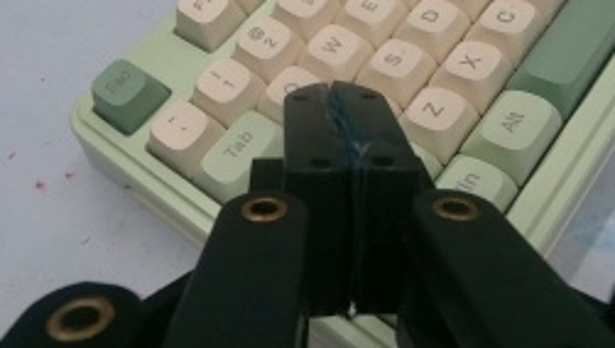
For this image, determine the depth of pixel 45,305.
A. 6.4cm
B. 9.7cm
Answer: A
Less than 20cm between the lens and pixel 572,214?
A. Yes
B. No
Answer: A
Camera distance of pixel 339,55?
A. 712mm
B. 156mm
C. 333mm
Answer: B
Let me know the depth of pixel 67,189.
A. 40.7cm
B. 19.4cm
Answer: B
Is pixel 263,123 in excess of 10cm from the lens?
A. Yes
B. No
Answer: A
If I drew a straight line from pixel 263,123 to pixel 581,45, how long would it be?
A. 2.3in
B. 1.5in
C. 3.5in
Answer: C
